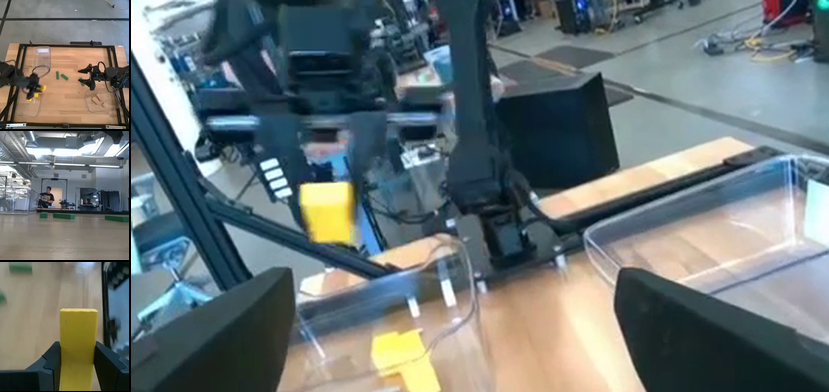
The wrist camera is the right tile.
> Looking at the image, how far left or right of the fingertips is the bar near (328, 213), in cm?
Roughly 6.5 cm to the left.
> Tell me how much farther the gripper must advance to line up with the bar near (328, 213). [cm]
21.4 cm or so.
